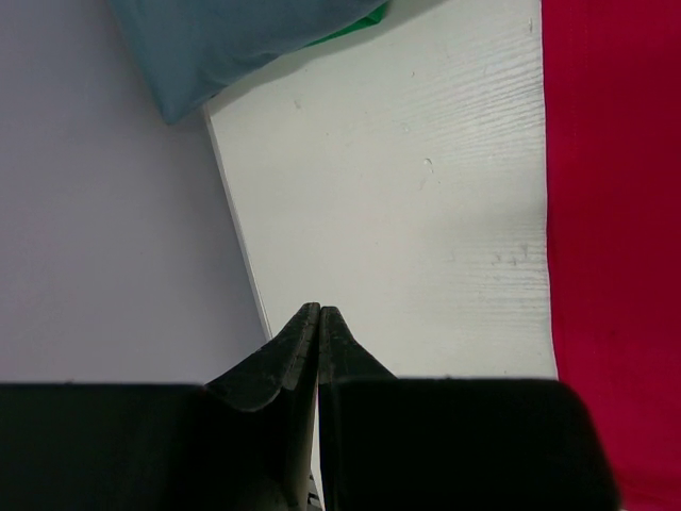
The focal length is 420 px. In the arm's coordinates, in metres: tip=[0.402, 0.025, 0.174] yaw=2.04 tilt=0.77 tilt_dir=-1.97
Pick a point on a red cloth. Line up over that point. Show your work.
Red cloth: at (611, 50)
Spot straight below the gripper: (453, 225)
Error right in the image ≈ 0.071 m
Error up in the image ≈ 0.098 m
Image right, in the arm's axes = (cos(yaw), sin(yaw)) = (cos(2.04), sin(2.04)) = (-0.452, 0.892)
Image up, in the arm's axes = (-sin(yaw), cos(yaw)) = (-0.892, -0.452)
Move = error right * image right + error up * image up = 0.071 * (-0.452, 0.892) + 0.098 * (-0.892, -0.452) = (-0.120, 0.019) m
Target = tip + move = (0.402, 0.025) + (-0.120, 0.019) = (0.282, 0.044) m
Length of the move = sqrt((-0.120)^2 + 0.019^2) = 0.121 m
Lined up before moving (within 0.02 m)? 0.121 >= 0.02, so no
